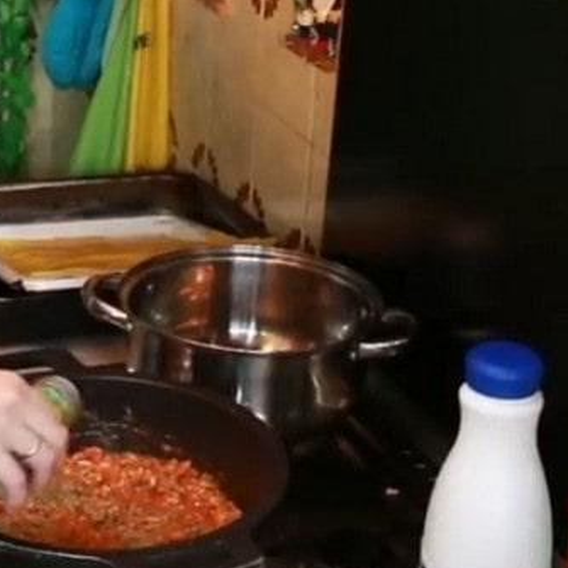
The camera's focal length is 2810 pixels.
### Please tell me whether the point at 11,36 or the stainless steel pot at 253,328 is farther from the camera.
The point at 11,36 lies farther out.

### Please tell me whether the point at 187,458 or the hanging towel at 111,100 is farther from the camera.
The hanging towel at 111,100 lies farther out.

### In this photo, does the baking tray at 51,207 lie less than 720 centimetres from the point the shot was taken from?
yes

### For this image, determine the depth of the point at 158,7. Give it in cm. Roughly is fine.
Its depth is about 342 centimetres.

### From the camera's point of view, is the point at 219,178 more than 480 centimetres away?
no

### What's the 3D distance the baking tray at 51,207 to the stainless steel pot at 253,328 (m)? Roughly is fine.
Estimated: 0.45 metres.

